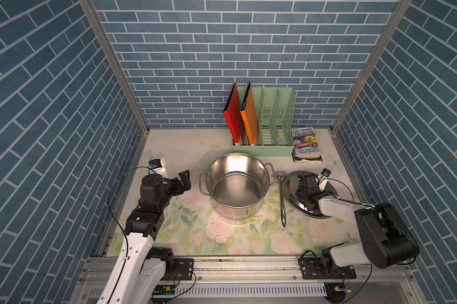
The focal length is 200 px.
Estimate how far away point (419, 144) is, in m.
0.710
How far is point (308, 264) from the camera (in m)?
0.758
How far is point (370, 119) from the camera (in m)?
0.952
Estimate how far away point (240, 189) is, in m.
0.999
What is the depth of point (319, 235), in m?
0.843
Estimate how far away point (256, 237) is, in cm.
83.1
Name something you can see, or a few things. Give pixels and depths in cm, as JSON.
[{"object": "orange file folder", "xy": [247, 109], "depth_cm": 90.5}, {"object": "dark book underneath", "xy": [319, 158], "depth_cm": 106.8}, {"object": "treehouse paperback book", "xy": [306, 146], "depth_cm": 108.9}, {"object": "red file folder", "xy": [232, 111], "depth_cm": 90.2}]
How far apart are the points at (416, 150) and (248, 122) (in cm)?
63.7
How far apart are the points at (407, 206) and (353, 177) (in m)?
0.324
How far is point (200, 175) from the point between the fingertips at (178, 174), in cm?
8.9
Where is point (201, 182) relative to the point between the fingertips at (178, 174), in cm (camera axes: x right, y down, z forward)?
8.7, 3.6, 1.9
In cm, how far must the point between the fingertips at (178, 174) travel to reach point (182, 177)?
9.6
